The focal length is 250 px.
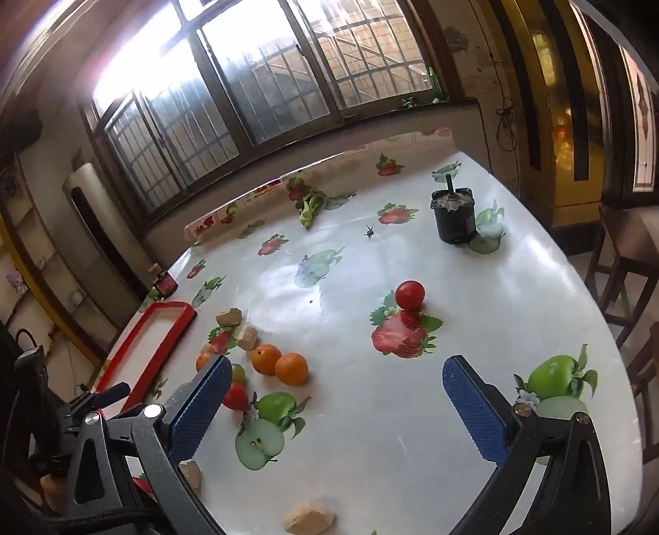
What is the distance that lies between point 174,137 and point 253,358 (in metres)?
2.032

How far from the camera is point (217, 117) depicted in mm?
1346

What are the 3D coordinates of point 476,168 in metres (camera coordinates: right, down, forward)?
(0.273, -0.223, 0.403)

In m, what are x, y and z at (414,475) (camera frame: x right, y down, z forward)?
(0.058, 0.143, 0.142)

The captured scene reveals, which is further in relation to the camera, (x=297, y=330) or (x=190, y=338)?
(x=190, y=338)

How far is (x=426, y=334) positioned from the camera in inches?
9.31

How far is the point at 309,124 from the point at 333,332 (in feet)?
4.661

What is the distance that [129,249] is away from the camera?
1.599 metres

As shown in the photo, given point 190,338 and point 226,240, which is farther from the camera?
point 226,240

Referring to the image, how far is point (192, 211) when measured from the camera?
163.8cm

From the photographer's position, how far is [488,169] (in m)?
1.175

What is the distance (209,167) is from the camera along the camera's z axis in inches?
63.83

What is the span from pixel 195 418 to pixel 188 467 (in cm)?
20.5

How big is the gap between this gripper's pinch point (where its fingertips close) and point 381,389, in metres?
0.109

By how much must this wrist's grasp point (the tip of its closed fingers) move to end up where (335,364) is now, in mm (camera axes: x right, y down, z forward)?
(-2, 47, 123)

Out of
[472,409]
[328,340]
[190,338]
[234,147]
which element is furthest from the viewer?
[234,147]

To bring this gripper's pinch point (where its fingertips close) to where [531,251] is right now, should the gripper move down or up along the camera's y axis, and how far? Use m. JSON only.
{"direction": "up", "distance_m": 0.072}

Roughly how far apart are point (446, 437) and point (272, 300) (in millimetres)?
302

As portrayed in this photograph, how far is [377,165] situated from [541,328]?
0.598 m

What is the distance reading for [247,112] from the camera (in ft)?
4.326

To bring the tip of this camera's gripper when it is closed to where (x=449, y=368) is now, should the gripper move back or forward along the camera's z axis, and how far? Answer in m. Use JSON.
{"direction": "back", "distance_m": 0.029}

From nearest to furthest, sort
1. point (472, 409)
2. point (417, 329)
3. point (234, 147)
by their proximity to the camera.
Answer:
point (472, 409) → point (417, 329) → point (234, 147)

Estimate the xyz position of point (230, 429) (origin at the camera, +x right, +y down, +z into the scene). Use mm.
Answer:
(-115, 159, 226)

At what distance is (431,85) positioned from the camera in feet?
3.499

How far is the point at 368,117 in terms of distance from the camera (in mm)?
1114

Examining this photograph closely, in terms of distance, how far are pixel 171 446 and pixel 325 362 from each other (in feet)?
0.697

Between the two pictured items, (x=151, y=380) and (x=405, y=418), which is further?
(x=151, y=380)
